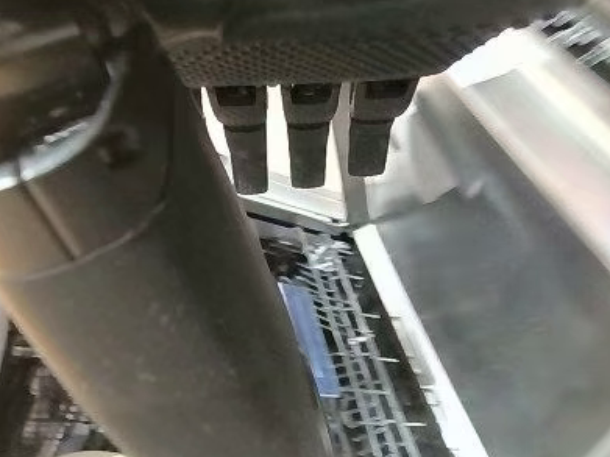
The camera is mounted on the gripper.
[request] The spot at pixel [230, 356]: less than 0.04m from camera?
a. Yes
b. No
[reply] b.
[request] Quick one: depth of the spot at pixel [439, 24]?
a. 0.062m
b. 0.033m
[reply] a.
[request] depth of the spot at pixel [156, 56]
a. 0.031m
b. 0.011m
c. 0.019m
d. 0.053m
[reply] d.
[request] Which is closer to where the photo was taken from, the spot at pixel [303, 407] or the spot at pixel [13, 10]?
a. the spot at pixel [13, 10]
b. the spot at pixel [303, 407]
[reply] a.
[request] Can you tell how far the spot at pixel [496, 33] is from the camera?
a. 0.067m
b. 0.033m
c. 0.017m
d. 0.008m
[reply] a.
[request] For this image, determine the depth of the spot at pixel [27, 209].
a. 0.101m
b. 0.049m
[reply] b.
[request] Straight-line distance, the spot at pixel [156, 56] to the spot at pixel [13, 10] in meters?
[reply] 0.014m
